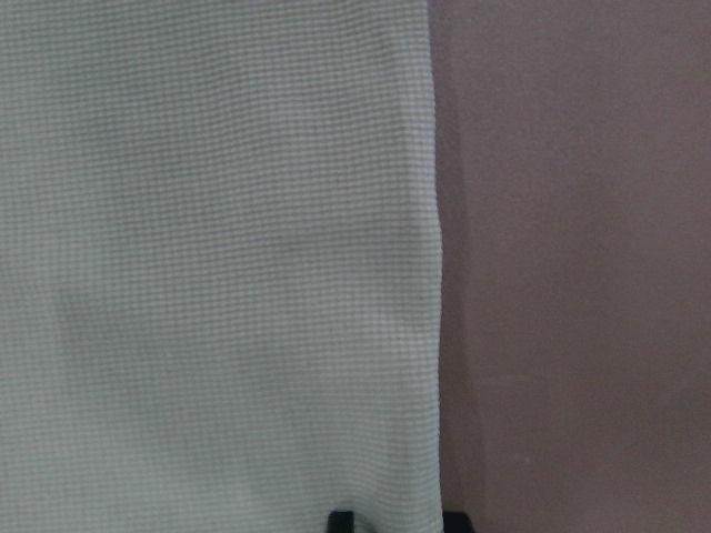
the spot at pixel (579, 335) depth estimate (m): 0.145
estimated depth of the spot at pixel (50, 177) (m): 0.145
the spot at pixel (610, 317) depth estimate (m): 0.144
the spot at pixel (312, 18) observed depth (m): 0.141
the spot at pixel (391, 307) range from camera (m): 0.137
the spot at pixel (256, 245) camera distance (m): 0.142
the spot at pixel (482, 431) z-depth (m): 0.146
